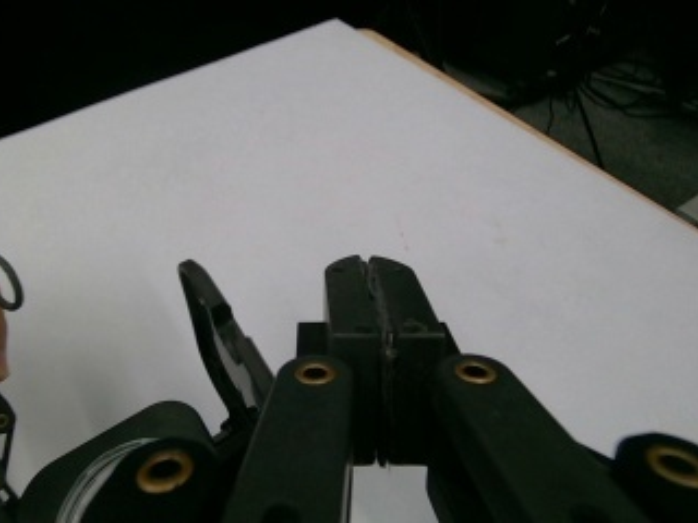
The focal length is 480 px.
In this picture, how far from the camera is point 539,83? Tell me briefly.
I'd estimate 1782mm.
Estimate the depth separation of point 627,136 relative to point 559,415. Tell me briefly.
Just about 1417mm.
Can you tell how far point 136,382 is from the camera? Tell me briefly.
Approximately 291mm.
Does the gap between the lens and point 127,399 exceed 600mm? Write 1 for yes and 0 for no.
0
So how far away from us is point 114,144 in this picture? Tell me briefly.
About 436mm.
